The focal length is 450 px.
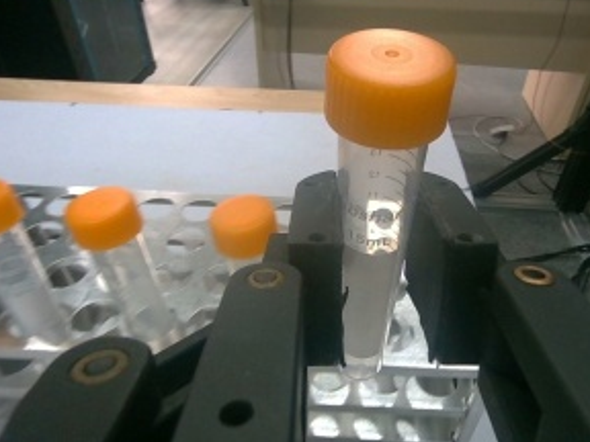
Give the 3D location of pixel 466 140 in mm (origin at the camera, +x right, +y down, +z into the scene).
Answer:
(708, -334, 1772)

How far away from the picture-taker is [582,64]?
1380 mm

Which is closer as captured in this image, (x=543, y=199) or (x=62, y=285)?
(x=62, y=285)

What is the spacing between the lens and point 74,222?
142 millimetres

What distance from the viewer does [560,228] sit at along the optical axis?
1.36m

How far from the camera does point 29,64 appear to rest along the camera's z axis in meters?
1.48

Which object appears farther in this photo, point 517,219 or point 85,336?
point 517,219

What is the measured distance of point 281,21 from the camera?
1518 mm

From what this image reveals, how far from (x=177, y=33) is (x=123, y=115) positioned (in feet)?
8.59

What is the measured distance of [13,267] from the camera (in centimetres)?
16.5

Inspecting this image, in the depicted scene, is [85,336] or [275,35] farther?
[275,35]

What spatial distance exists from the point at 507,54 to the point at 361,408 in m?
1.55

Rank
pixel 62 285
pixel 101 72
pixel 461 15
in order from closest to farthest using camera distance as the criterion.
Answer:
pixel 62 285
pixel 461 15
pixel 101 72

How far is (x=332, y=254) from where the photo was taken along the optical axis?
0.07 metres

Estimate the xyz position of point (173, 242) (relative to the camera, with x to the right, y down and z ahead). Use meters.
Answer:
(-0.057, 0.010, 0.219)

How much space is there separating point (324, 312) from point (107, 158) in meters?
0.39

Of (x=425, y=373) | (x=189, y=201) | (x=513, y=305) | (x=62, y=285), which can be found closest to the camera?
(x=513, y=305)

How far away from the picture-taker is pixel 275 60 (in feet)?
5.32

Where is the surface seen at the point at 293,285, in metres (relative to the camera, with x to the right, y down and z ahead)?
(0.000, 0.010, 0.071)

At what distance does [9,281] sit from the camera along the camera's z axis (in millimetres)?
167

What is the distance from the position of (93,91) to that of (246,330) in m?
0.59

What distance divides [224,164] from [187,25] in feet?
9.44

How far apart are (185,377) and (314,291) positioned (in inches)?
0.95
